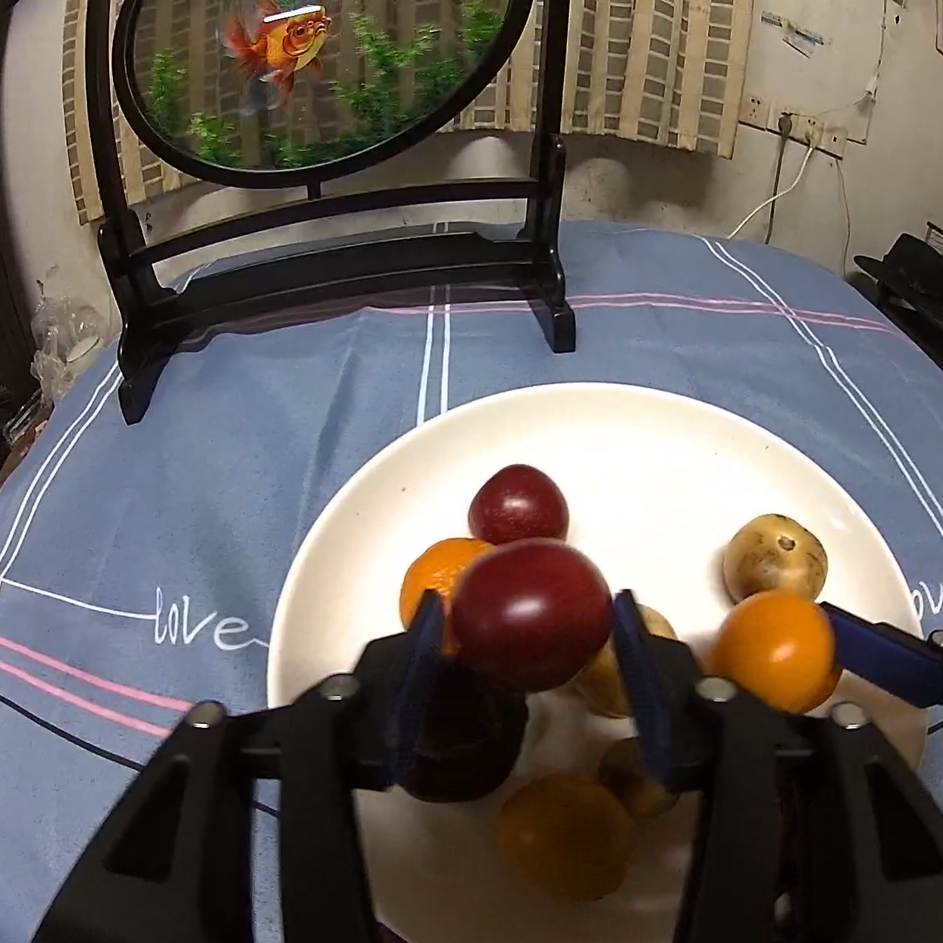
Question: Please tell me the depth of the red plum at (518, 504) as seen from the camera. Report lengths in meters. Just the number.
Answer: 0.171

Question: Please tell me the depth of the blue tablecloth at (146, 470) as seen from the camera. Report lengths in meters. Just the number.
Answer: 0.222

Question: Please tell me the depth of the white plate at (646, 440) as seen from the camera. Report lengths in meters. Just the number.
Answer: 0.226

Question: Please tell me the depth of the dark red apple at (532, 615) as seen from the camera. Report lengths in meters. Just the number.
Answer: 0.092

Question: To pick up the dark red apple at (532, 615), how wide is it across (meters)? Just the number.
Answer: 0.037

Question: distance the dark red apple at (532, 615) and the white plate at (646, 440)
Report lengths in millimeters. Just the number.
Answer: 154

